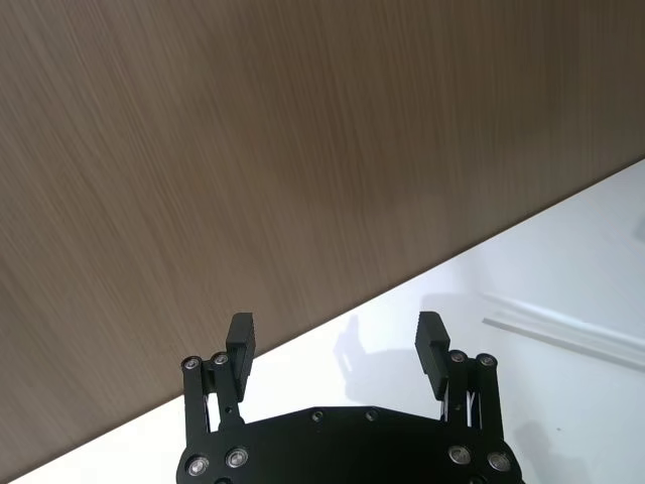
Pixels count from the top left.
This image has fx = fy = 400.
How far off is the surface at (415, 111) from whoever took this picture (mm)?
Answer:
411
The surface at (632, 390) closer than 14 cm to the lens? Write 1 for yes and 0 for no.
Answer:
0
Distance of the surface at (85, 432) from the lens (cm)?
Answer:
36.6
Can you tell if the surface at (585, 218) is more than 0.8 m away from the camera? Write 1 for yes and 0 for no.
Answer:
0
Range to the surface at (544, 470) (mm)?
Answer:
245
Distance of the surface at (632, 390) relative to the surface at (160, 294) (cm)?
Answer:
37.7
